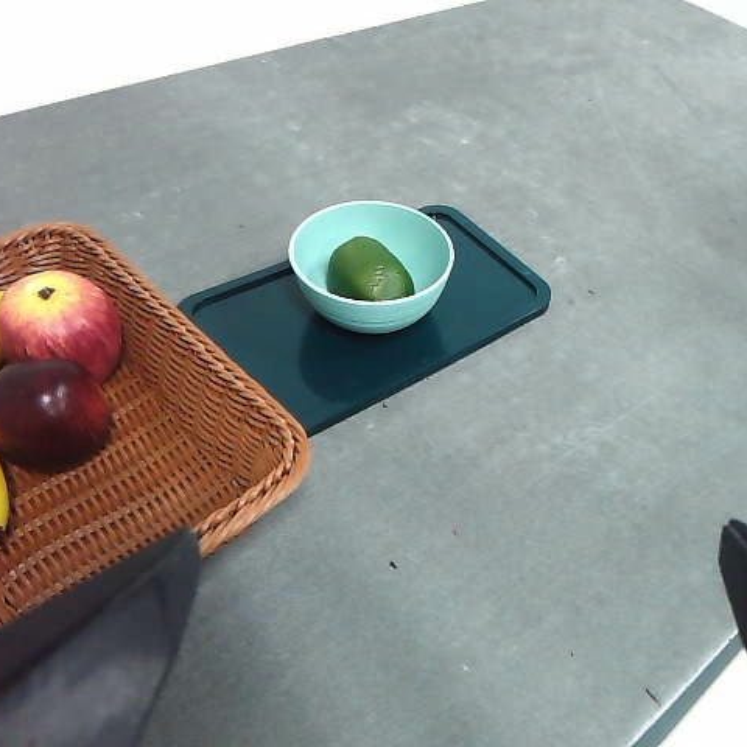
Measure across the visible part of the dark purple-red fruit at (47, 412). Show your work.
Physical size: about 6.6 cm
Edges: (40, 361), (56, 472)
Apparent size = sqrt((56 - 40)^2 + (472 - 361)^2) = 112 px
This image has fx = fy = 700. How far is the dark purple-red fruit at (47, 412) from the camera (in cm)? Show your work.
Depth = focal length * physical size / apparent size = 700 * 6.6 / 112 = 41.2 cm
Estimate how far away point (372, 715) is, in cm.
36.3
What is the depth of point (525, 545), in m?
0.435
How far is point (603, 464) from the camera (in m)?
0.483
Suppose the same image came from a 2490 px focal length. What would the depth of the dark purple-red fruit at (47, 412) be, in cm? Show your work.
Depth = focal length * physical size / apparent size = 2490 * 6.6 / 112 = 146.7 cm
